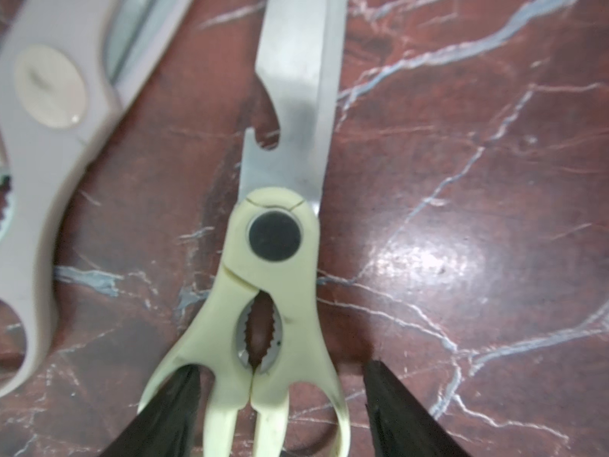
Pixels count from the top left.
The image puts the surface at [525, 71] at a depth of 7 centimeters.
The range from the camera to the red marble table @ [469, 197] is 8 centimeters.
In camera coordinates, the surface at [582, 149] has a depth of 8 centimeters.
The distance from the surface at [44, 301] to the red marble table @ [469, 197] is 14 centimeters.
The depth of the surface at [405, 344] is 10 centimeters.
